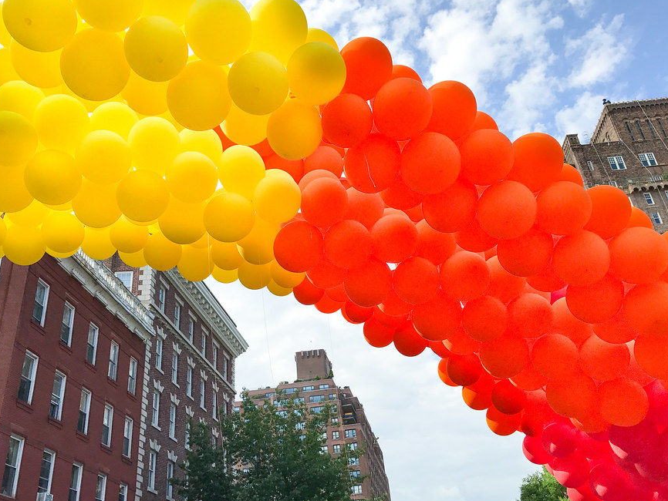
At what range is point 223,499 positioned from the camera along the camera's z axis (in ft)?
69.3

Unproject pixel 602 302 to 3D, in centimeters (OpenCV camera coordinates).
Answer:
(166, 32, 345)

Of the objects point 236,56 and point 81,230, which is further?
point 81,230

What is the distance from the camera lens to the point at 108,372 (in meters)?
20.2

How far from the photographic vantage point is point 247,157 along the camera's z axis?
12.0ft

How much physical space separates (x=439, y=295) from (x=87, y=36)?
269 centimetres

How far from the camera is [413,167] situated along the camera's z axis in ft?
10.9

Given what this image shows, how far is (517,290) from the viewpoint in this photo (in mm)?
4058

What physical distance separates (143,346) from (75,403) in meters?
5.95

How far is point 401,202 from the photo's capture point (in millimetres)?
3671

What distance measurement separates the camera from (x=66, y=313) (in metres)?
18.2

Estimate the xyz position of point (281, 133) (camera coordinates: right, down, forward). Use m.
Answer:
(-0.31, -0.69, 3.32)

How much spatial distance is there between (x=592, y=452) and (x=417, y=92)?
3.53 meters

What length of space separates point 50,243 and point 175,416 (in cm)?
2305

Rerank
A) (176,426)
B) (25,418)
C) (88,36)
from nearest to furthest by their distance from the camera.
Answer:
(88,36), (25,418), (176,426)

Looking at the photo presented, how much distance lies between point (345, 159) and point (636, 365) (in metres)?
2.51

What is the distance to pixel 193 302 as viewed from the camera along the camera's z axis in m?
29.7

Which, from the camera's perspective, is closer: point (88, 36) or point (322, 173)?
point (88, 36)

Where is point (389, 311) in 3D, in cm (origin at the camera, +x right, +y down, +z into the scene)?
(43, 47, 433)

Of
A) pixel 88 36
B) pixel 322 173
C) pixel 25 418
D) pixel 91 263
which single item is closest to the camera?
pixel 88 36

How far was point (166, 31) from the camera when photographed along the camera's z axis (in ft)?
9.83

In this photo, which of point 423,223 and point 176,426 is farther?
point 176,426

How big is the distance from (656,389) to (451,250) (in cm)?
183
